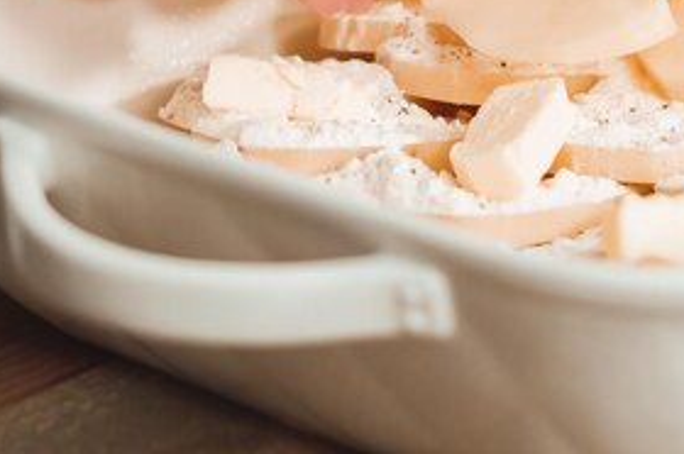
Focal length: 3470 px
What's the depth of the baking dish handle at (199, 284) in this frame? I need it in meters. Approximately 0.602 meters.
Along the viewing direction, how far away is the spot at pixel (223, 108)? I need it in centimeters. Approximately 73.7 centimeters.
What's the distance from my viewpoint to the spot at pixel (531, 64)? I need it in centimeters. Approximately 74.8 centimeters.
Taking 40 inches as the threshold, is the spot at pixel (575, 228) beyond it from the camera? No.
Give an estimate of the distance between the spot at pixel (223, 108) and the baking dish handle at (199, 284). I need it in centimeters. Approximately 13.8 centimeters.
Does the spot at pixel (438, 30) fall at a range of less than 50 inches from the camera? Yes.
